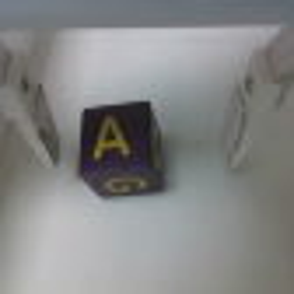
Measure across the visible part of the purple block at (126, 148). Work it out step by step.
True size ≈ 3.8 cm
Opposite edges: (82, 148), (159, 148)
Apparent size = 159 − 82 = 77 px
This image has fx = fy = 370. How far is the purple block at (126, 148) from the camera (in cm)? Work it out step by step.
Distance from the camera = focal length × true size ÷ apparent size = 370 × 3.8 ÷ 77 = 18.3 cm
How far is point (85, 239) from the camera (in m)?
0.200
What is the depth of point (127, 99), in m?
0.239
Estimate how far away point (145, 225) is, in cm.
19.8
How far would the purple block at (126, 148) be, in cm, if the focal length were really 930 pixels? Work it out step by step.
Distance from the camera = focal length × true size ÷ apparent size = 930 × 3.8 ÷ 77 = 45.9 cm
